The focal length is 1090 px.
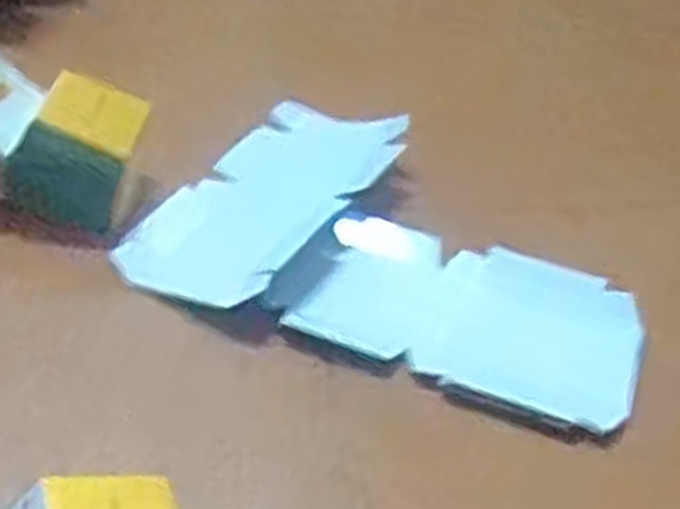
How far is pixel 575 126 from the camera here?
1.587 m

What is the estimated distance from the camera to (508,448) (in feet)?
2.831

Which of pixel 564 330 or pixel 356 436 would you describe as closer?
pixel 356 436

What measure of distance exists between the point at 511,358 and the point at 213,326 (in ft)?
0.808

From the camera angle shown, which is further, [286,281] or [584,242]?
[584,242]

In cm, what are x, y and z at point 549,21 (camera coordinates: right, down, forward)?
(30.8, -34.4, 161.5)

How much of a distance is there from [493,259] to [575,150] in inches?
25.57

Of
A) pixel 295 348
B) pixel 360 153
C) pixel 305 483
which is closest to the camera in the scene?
pixel 305 483

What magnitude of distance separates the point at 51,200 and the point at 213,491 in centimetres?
32.6

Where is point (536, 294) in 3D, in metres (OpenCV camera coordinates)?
(0.171, 0.034, 0.971)

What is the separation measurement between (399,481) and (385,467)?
0.015m

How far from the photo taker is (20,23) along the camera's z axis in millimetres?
1268

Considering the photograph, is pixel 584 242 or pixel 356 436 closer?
pixel 356 436

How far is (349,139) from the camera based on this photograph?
3.505 feet

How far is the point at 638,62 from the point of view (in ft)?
5.331

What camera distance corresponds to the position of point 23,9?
1.264 metres

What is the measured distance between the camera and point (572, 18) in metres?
1.615

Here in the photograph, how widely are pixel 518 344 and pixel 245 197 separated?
0.281 metres

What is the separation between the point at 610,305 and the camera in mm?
965

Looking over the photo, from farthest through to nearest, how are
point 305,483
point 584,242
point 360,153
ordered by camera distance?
point 584,242
point 360,153
point 305,483

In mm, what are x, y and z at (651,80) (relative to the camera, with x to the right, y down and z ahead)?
(456, -257, 1623)

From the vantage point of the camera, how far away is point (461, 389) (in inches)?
34.55

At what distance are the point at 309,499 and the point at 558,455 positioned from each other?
0.660ft
